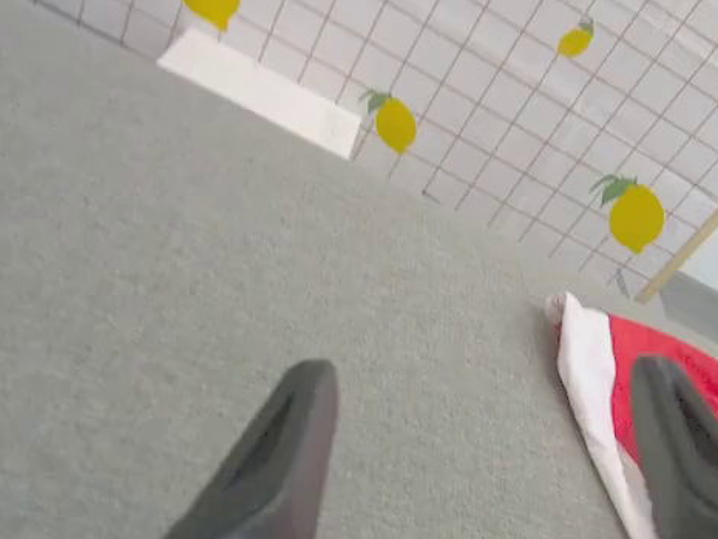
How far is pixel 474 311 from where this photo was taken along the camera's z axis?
0.36m

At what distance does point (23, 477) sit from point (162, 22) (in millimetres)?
717

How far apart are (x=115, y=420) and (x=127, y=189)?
11.6 cm

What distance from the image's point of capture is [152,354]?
0.27m

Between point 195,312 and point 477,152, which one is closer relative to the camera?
point 195,312

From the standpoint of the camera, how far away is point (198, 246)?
0.32 metres

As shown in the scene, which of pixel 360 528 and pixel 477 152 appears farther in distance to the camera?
pixel 477 152

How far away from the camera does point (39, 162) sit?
12.45 inches

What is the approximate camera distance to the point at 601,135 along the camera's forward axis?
2.770 feet

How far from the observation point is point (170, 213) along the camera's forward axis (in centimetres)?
32.5

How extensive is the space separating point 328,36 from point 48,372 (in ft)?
2.13

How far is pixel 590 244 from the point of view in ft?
3.03

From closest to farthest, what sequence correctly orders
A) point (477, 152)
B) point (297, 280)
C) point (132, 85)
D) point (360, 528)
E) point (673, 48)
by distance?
point (360, 528)
point (297, 280)
point (132, 85)
point (673, 48)
point (477, 152)

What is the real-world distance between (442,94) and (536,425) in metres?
0.59

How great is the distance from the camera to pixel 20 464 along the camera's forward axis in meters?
0.22

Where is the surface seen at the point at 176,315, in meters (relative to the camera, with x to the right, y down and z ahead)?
(-0.065, 0.017, 0.284)

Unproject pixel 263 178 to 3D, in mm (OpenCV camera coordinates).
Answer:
(-45, -43, 377)

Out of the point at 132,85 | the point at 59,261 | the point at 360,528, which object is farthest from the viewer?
the point at 132,85

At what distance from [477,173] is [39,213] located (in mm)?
660

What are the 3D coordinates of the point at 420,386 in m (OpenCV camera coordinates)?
(0.025, 0.047, 0.308)

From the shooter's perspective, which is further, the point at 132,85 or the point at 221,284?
the point at 132,85

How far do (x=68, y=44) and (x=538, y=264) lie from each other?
262mm

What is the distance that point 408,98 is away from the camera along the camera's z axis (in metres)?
0.86
